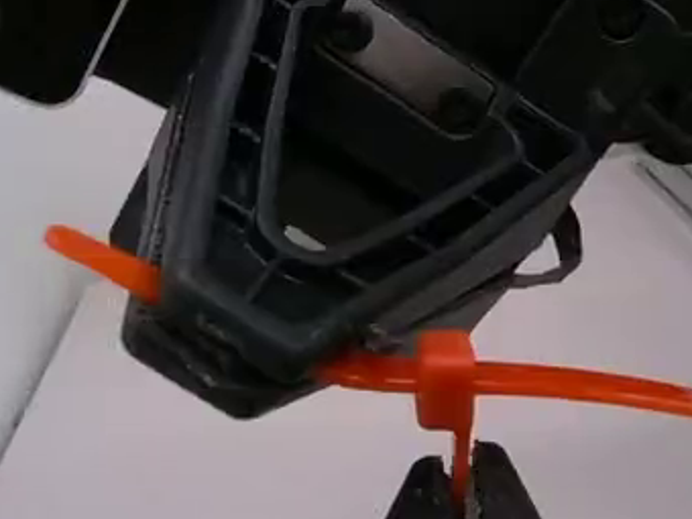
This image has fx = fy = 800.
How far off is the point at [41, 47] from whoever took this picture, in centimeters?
About 15.5 cm.
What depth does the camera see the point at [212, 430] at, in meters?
The depth is 0.692 m.
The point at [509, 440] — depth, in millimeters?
Close to 582 mm.
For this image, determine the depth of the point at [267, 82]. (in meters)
0.110 m.
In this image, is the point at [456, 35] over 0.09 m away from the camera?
yes
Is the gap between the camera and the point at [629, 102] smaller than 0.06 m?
no
